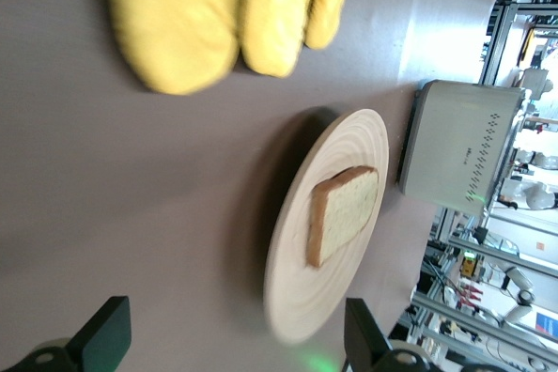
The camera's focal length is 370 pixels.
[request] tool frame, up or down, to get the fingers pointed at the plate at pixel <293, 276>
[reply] Down.
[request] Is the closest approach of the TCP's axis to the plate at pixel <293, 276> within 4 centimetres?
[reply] No.
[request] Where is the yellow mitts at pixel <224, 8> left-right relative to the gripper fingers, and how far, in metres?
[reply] Left by 0.013 metres.
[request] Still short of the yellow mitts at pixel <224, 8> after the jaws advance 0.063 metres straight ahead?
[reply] Yes.
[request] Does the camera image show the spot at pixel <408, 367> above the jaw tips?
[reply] No.
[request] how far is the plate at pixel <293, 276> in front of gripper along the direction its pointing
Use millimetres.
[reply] Approx. 259 millimetres.
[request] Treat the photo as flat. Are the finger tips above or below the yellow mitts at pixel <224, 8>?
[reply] Below.
